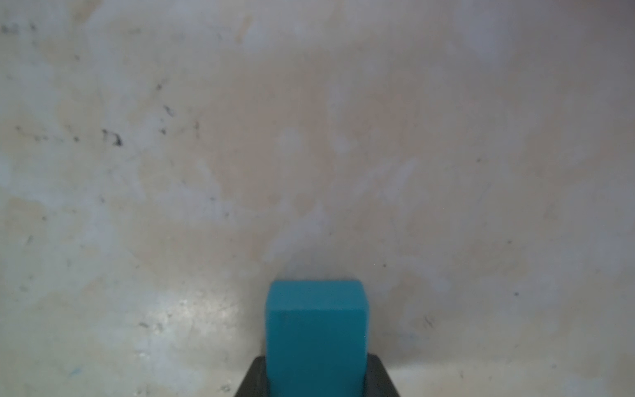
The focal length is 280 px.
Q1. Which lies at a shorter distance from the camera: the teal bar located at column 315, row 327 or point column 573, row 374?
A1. The teal bar located at column 315, row 327 is closer to the camera.

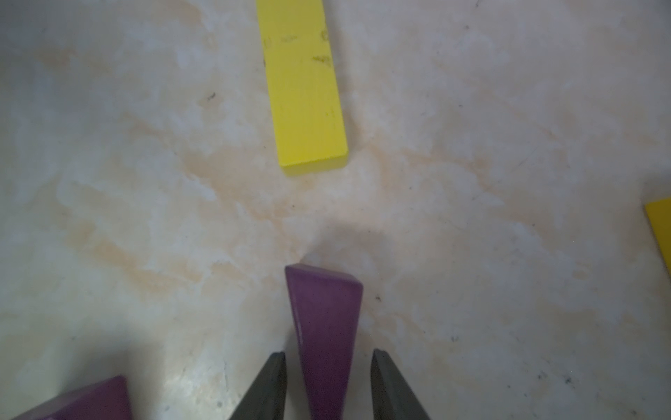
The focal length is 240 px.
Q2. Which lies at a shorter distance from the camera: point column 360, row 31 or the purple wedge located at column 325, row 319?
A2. The purple wedge located at column 325, row 319 is closer to the camera.

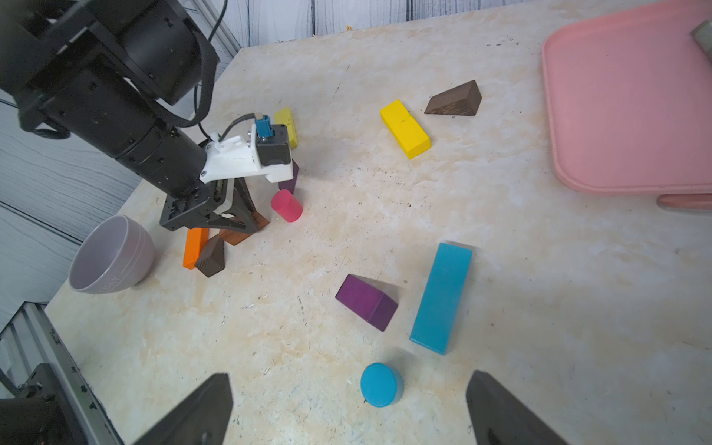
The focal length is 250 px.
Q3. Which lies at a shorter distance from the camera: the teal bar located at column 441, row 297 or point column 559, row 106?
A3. The teal bar located at column 441, row 297 is closer to the camera.

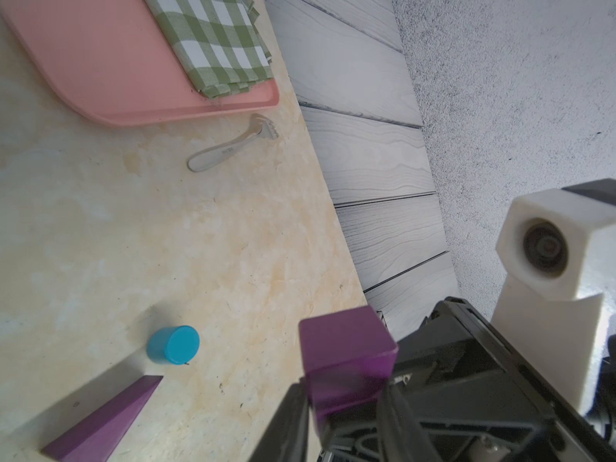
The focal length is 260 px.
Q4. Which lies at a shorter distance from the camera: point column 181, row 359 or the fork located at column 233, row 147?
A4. Point column 181, row 359 is closer to the camera.

